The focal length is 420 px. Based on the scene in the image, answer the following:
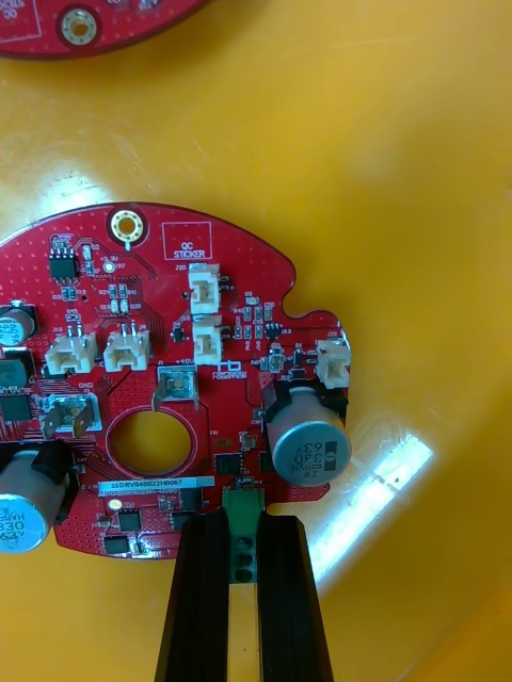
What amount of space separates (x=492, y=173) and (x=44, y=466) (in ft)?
0.39

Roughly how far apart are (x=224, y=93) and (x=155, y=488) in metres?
0.09

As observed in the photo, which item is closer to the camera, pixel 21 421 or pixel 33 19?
pixel 33 19

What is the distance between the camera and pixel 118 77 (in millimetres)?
88

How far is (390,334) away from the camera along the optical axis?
10.3 cm

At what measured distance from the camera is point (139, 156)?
0.300ft

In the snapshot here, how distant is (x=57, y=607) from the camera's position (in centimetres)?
11.4

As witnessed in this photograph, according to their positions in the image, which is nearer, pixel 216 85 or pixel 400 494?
pixel 216 85

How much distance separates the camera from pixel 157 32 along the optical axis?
74mm

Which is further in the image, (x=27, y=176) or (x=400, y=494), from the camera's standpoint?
(x=400, y=494)

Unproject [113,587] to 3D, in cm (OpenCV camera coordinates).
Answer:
(-3.6, 7.0, 11.3)

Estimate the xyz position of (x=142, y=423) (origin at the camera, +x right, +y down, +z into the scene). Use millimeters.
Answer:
(-25, 22, 100)

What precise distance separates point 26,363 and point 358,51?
3.87 inches

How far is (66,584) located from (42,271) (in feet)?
0.28

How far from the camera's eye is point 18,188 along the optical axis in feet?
0.30

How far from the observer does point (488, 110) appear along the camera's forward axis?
94 millimetres

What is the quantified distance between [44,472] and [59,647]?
0.07 m

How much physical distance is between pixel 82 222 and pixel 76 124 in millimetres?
25

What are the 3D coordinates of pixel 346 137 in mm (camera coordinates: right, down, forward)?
(22, -43, 93)

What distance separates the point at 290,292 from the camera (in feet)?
0.33

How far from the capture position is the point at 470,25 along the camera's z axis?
9.0 cm
